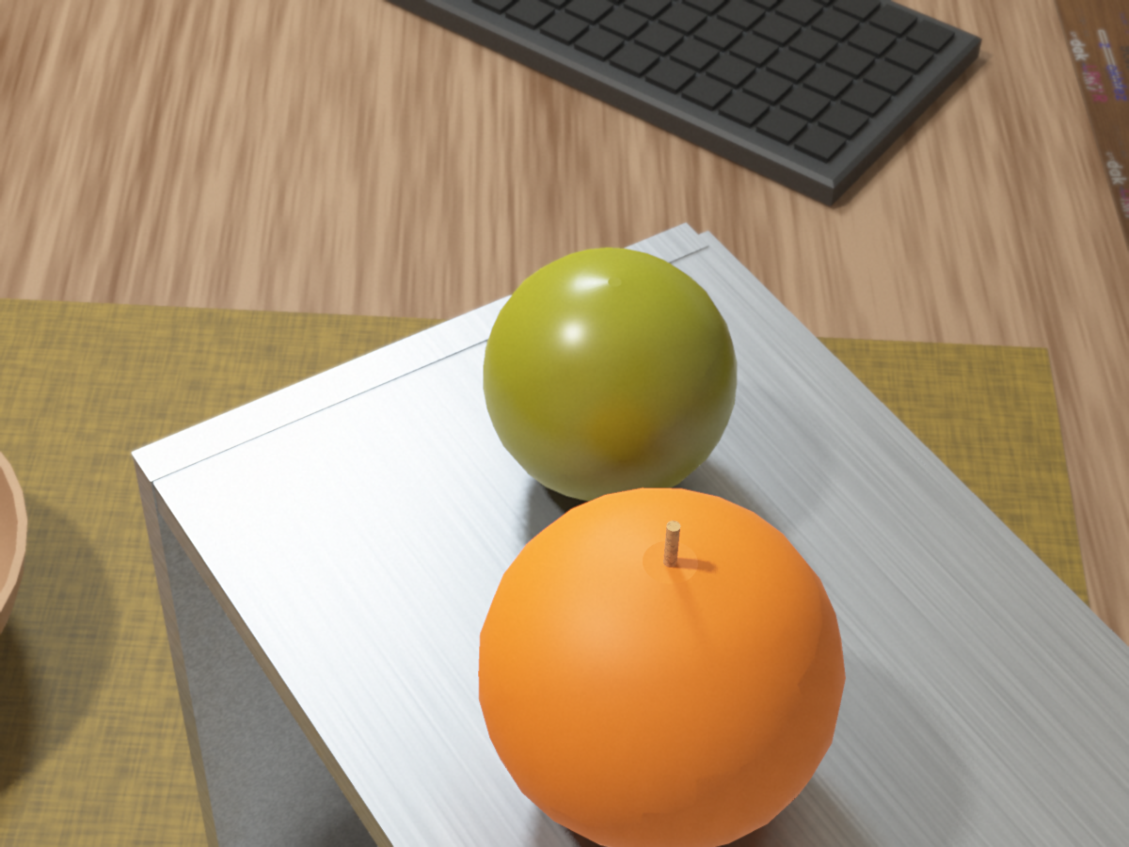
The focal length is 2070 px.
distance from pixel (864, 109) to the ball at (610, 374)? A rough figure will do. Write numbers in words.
Forty-eight centimetres
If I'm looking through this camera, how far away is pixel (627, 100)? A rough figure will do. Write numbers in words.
Ninety centimetres
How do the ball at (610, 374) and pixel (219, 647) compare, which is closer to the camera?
The ball at (610, 374)
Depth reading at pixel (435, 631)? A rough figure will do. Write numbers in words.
Forty-five centimetres
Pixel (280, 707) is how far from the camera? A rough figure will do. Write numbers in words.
Fifty-six centimetres
